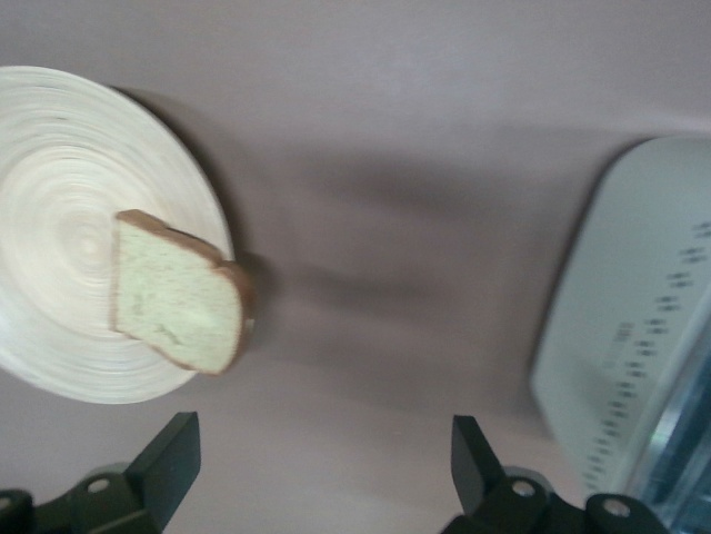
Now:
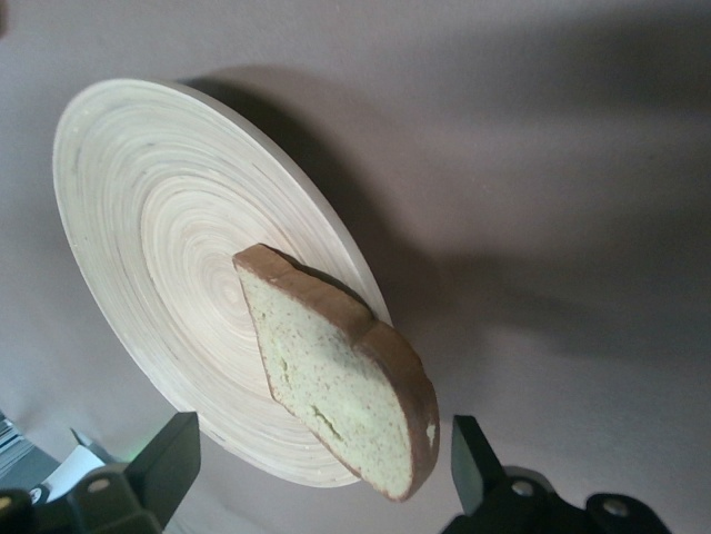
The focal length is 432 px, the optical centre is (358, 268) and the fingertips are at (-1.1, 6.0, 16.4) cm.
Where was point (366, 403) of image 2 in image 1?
[214, 307]
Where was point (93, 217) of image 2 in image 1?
out of view
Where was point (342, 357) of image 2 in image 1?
[204, 278]
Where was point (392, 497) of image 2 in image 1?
[216, 373]
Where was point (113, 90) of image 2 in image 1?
[52, 76]
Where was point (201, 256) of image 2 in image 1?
[68, 211]
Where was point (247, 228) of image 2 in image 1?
[128, 197]
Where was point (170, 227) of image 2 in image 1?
[43, 182]
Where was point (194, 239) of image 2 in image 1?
[67, 197]
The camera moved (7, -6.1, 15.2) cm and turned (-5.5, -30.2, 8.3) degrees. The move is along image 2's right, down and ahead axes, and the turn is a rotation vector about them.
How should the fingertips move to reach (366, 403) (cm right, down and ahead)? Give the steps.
In image 1: (214, 307)
Lens distortion: small
With the camera's turn undone = (214, 307) rotated by (5.5, 30.2, -8.3) degrees = (451, 267)
Disparity in y = 267 - 403 = -136 px
Pixels from centre = 267 - 268 = -1 px
Depth = (focal length * move down - pixels from centre * move ahead) / disparity = (432 * (-6.1) - (-1) * 15.2) / (-136) = (-2635.2 - (-15.2)) / (-136) = -2620 / (-136) = 19.3 cm
Right of the camera = (x - centre x) * depth / focal length = (366 - 358) * 19.3 / 432 = 0.4 cm
Down from the camera = (y - centre y) * depth / focal length = (403 - 268) * 19.3 / 432 = 6.0 cm
Offset = (right, down, depth) - fingertips = (0.4, 6.0, 19.3) - (-1.1, 6.0, 16.4) = (1.5, 0.0, 2.9) cm
Between the fingers? no
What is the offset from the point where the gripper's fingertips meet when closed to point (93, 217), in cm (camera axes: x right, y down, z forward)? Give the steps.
In image 1: out of view, so can't triangulate
Depth by eye ~ 32.3 cm
Right of the camera ~ -20.0 cm
Down from the camera ~ -3.9 cm
Offset = (right, down, depth) - fingertips = (-20.0, -3.9, 32.3) - (-1.1, 6.0, 16.4) = (-18.9, -9.9, 15.9) cm
Between the fingers? no
